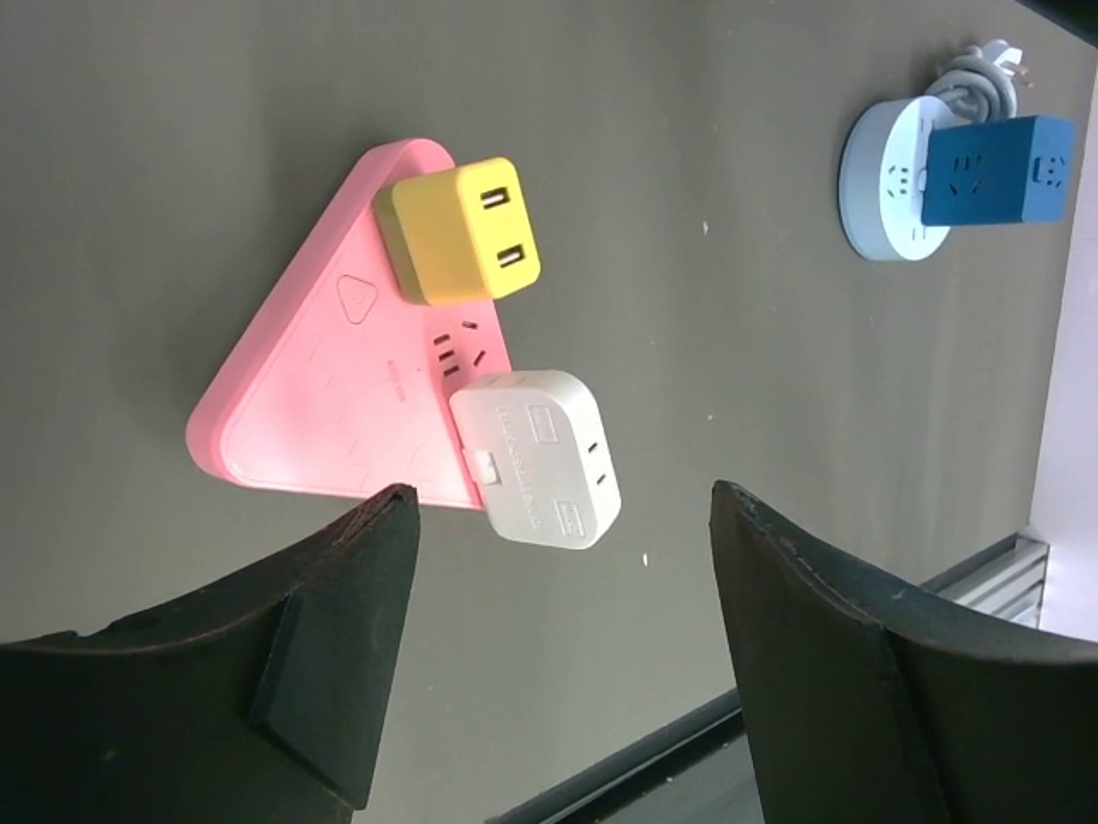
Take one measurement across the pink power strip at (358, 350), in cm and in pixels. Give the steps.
Actual size ≈ 12.2 cm
Edge pixels: (328, 493), (403, 142)
Size in the image = √((403 − 328)² + (493 − 142)²) = 359 px
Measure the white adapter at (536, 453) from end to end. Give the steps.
Actual size ≈ 6.7 cm
Edge pixels: (514, 371), (561, 546)
Size in the image = √((561 − 514)² + (546 − 371)²) = 181 px
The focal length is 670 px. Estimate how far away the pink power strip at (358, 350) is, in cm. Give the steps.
Depth = focal length × actual size / size in the image = 670 × 12.2 / 359 = 22.8 cm
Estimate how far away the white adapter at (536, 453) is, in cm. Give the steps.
Depth = focal length × actual size / size in the image = 670 × 6.7 / 181 = 24.8 cm
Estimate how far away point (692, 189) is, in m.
0.352
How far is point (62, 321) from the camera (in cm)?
20.9
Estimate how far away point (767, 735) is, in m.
0.105
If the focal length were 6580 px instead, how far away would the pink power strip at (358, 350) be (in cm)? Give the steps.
Depth = focal length × actual size / size in the image = 6580 × 12.2 / 359 = 223.6 cm
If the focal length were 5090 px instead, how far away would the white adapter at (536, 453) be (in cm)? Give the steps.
Depth = focal length × actual size / size in the image = 5090 × 6.7 / 181 = 188.4 cm
